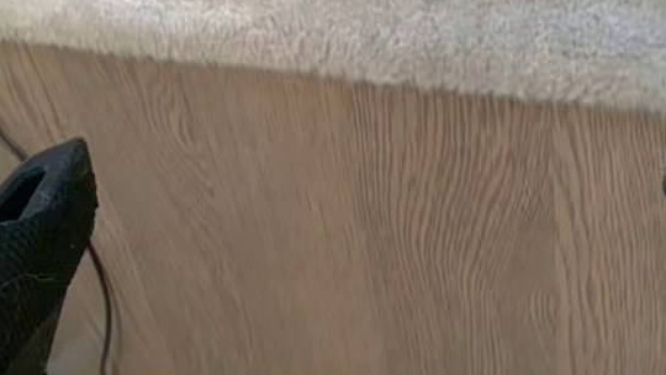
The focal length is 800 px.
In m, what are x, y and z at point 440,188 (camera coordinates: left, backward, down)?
(-0.063, -0.473, 0.001)

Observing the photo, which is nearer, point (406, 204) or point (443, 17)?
point (443, 17)

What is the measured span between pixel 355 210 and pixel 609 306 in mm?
168

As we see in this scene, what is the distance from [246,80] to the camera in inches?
20.29

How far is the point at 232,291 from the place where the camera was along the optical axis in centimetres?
66.4

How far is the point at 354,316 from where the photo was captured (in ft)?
1.940

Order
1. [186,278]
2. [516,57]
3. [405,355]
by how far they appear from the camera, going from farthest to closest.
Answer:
[186,278] > [405,355] > [516,57]

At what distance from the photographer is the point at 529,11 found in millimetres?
369

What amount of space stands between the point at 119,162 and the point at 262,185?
148mm

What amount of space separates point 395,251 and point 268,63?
5.81 inches

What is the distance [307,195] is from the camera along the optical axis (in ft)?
1.788

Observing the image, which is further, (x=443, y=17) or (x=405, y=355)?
(x=405, y=355)

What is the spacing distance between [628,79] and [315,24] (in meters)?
0.170

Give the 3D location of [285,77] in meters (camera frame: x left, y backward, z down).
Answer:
(0.029, -0.493, -0.067)

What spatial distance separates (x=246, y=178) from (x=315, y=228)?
2.43 inches

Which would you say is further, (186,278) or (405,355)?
(186,278)

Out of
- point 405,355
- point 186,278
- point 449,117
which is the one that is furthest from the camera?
point 186,278

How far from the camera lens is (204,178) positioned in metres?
0.599

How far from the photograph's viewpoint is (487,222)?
1.540ft

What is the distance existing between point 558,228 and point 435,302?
0.393 ft

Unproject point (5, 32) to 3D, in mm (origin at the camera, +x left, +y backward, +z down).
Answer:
(256, -619, -120)

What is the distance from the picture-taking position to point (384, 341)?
587 millimetres

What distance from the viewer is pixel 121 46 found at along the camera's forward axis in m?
0.553
